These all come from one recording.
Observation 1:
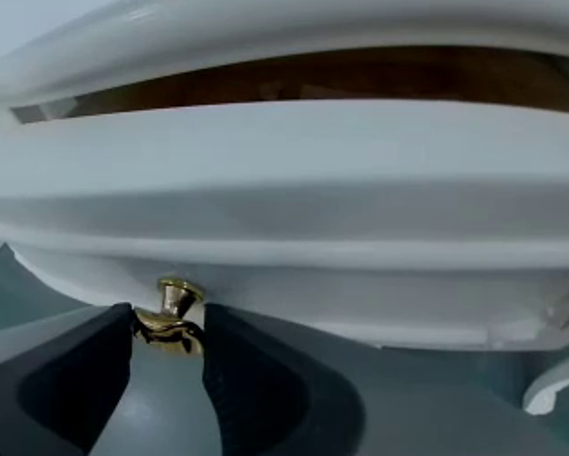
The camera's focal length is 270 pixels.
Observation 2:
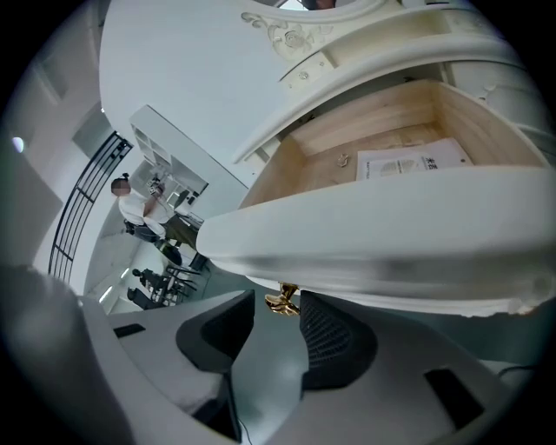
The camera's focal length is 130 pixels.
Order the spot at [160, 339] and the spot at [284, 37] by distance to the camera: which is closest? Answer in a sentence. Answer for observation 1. Of the spot at [160, 339] and the spot at [284, 37], nearest the camera position is the spot at [284, 37].
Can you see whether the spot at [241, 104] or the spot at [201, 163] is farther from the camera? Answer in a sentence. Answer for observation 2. Depth comparison of the spot at [241, 104] and the spot at [201, 163]: the farther is the spot at [201, 163].
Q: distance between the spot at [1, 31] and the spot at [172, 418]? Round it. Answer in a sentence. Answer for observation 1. The vector from the spot at [1, 31] to the spot at [172, 418] has a length of 132 cm.
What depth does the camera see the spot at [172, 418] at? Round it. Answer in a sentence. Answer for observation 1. The z-distance from the camera to the spot at [172, 418] is 57 cm.
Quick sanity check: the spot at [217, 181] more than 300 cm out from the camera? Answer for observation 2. nope
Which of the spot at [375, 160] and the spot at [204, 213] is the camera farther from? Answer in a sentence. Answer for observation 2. Comparing the spot at [375, 160] with the spot at [204, 213], the object at greater depth is the spot at [204, 213].
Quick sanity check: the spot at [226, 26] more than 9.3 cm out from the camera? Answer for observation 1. nope
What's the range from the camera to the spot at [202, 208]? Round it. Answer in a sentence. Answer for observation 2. Seen from the camera, the spot at [202, 208] lies at a depth of 120 cm.
